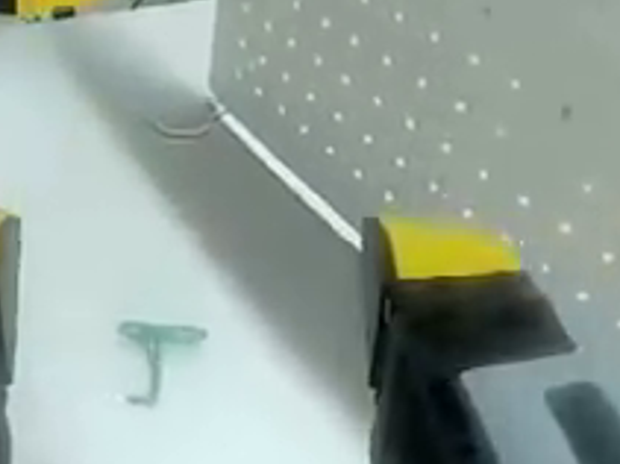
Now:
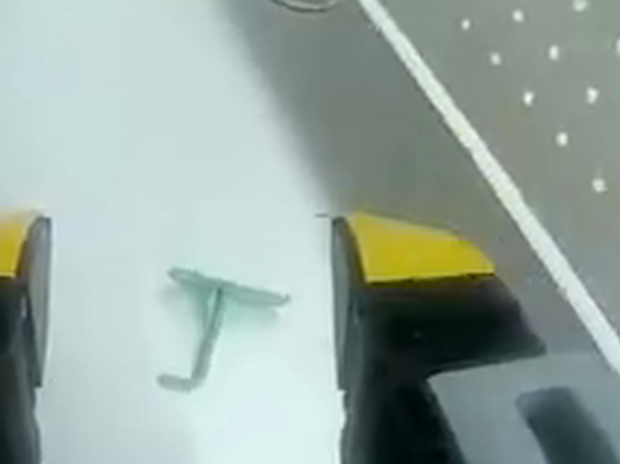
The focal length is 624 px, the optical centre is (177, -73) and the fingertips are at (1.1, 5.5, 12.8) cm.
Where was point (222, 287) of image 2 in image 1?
[161, 335]
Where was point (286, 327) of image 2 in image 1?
[213, 364]
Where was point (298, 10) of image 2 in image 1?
[179, 137]
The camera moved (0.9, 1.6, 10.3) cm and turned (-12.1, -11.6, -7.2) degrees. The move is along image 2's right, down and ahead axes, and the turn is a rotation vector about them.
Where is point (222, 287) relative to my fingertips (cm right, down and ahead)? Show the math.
In image 1: (161, 335)
Lens distortion: too large to triangulate
Estimated depth ≈ 19.3 cm
Right of the camera ≈ 1.6 cm
Down from the camera ≈ 12.7 cm
Offset = (right, down, depth) - fingertips = (1.6, 12.7, 19.3) - (1.1, 5.5, 12.8) = (0.5, 7.2, 6.5) cm
Between the fingers? no
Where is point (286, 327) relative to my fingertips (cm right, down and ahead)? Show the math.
In image 1: (213, 364)
Lens distortion: too large to triangulate
Estimated depth ≈ 18.7 cm
Right of the camera ≈ 3.9 cm
Down from the camera ≈ 14.3 cm
Offset = (right, down, depth) - fingertips = (3.9, 14.3, 18.7) - (1.1, 5.5, 12.8) = (2.8, 8.8, 5.9) cm
Between the fingers? no
